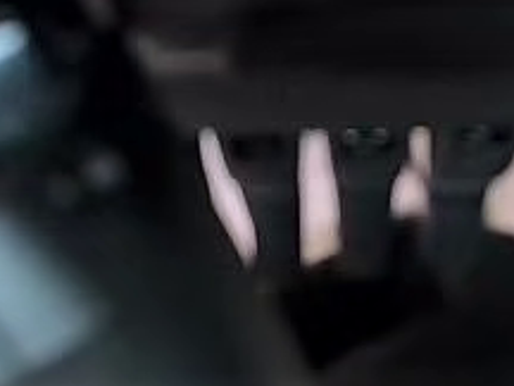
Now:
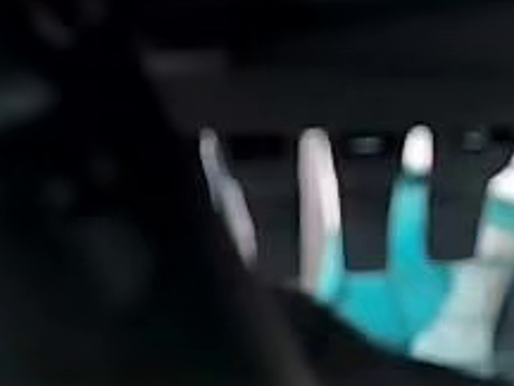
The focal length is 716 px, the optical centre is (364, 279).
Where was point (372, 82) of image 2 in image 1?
on the gripper
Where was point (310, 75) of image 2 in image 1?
on the gripper
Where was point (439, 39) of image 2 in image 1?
on the gripper
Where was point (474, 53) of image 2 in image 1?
on the gripper
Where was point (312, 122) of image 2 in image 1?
on the gripper
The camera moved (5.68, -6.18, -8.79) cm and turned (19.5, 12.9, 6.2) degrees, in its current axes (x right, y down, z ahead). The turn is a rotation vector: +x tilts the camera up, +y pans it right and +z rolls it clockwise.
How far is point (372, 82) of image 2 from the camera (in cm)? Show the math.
Same point in image 1: it moves with the camera, so can't triangulate
Depth ≈ 8.2 cm
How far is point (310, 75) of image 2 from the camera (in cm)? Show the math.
Same point in image 1: it moves with the camera, so can't triangulate
Depth ≈ 7.9 cm
